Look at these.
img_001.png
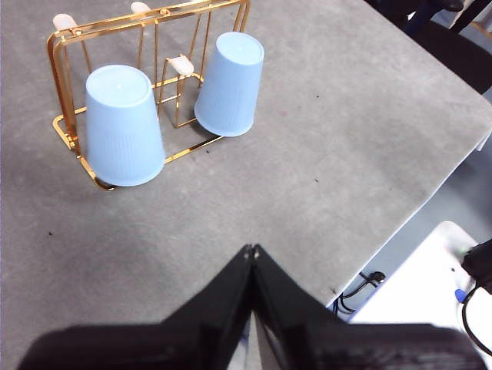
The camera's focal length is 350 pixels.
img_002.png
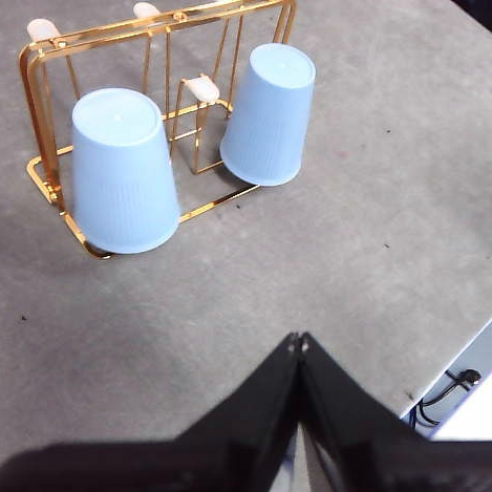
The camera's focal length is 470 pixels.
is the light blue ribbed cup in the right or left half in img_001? Left.
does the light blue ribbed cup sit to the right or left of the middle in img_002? Left.
